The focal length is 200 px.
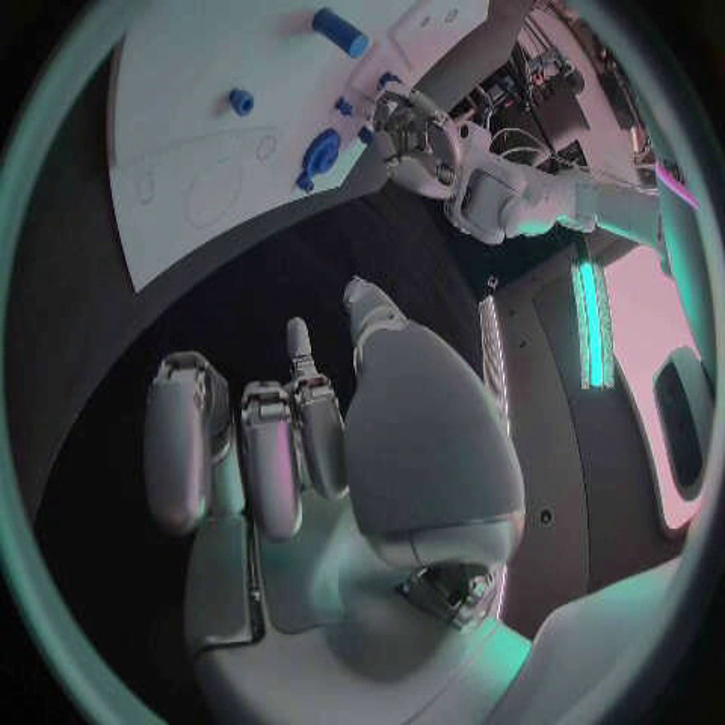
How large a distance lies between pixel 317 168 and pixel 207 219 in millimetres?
156

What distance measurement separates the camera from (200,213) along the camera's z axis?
0.14m

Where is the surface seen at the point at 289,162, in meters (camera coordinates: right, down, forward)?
(-0.084, -0.198, 0.196)

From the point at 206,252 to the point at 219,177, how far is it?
0.11 m

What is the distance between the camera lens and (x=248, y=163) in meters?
0.15

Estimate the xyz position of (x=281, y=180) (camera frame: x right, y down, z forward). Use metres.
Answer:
(-0.099, -0.191, 0.214)

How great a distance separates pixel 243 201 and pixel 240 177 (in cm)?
3.7

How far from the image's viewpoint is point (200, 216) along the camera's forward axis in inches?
5.62

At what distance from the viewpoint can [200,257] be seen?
7.87 inches

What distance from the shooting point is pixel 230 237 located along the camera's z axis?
0.23 meters

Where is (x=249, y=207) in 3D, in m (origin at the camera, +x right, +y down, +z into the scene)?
(-0.134, -0.155, 0.205)

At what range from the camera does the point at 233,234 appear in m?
0.23

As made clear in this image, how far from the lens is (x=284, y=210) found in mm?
304

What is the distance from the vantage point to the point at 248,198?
0.19 metres

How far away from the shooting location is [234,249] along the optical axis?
26.2 centimetres
